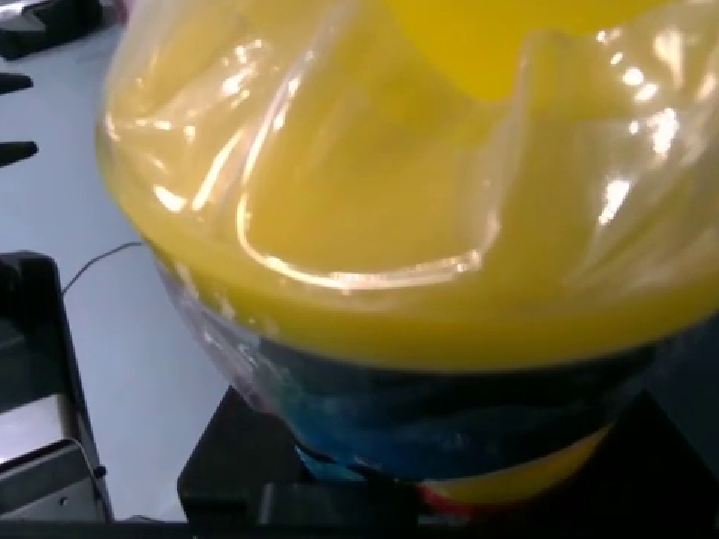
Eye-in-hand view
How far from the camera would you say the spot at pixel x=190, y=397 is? approx. 1.28 m
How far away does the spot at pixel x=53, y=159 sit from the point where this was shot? approx. 1.86 m
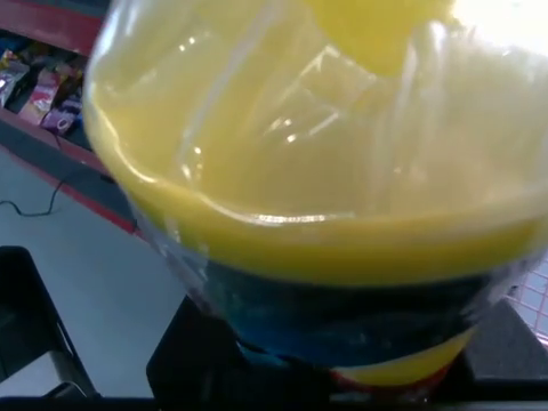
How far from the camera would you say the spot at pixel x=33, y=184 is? approx. 1.62 m
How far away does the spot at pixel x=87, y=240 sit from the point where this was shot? approx. 1.41 m
